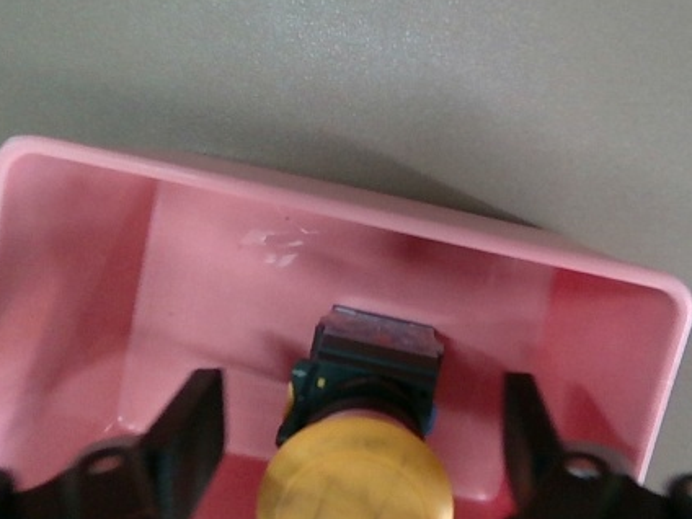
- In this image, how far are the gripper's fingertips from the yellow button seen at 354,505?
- 0.044 m
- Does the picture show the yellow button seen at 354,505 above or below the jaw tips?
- below
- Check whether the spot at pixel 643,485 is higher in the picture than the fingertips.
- no
